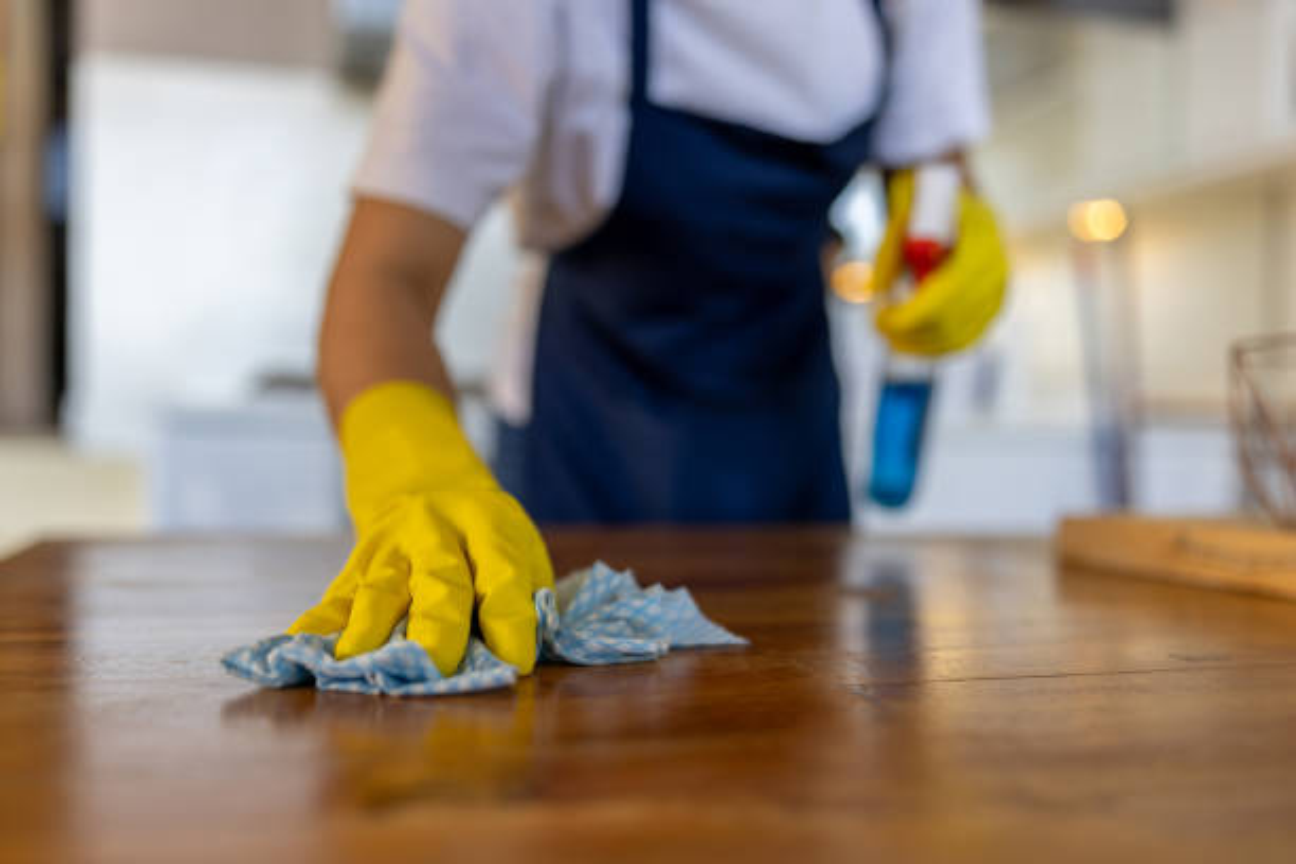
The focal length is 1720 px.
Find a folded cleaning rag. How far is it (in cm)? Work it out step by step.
Position in the image: (560, 634)
Edge pixels: (225, 668), (742, 638)
Apparent size = sqrt((742 - 225)^2 + (668 - 638)^2) = 518 px
Physical size ≈ 30.3 cm
Depth = focal length * physical size / apparent size = 1720 * 30.3 / 518 = 100.6 cm
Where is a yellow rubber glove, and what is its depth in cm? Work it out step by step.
Position in the image: (428, 538)
Edge pixels: (380, 384), (462, 657)
Apparent size = sqrt((462 - 380)^2 + (657 - 384)^2) = 285 px
Physical size ≈ 17.5 cm
Depth = focal length * physical size / apparent size = 1720 * 17.5 / 285 = 105.6 cm
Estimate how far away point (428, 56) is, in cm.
141.7
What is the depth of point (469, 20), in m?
1.417
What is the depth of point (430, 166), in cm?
140.9
